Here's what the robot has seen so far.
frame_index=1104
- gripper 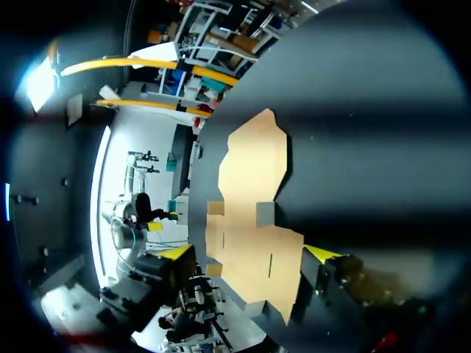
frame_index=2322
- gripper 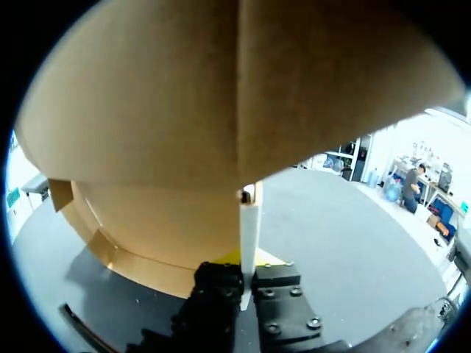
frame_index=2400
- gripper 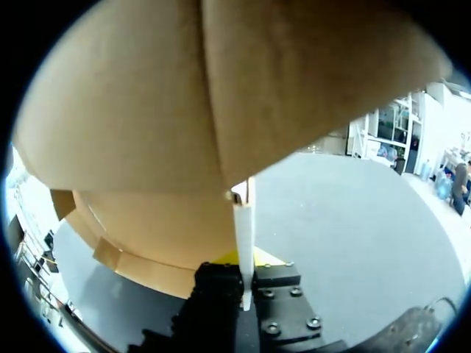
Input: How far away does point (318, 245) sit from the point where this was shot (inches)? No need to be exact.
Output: 7 in
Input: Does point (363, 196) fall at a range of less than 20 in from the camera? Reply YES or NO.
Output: YES
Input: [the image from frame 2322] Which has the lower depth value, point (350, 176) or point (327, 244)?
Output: Point (327, 244)
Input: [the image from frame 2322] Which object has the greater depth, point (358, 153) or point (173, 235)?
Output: Point (358, 153)
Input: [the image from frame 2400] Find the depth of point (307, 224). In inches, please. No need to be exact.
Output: 9 in
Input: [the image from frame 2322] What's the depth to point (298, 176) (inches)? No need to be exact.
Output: 20 in
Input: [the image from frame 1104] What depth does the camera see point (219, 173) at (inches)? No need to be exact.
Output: 18 in
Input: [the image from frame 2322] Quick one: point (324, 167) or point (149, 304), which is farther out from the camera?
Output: Point (324, 167)
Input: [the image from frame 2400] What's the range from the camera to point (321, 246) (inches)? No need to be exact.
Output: 7 in
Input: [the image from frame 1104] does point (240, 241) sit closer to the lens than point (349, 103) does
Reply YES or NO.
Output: NO
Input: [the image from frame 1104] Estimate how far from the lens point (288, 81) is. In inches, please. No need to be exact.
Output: 9 in
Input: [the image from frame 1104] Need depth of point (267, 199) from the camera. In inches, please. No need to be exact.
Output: 10 in
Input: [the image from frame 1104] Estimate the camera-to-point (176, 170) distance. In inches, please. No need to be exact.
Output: 70 in
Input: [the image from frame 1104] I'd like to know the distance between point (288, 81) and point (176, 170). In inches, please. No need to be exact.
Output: 72 in
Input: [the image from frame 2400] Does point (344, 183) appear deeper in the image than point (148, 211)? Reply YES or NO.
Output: YES
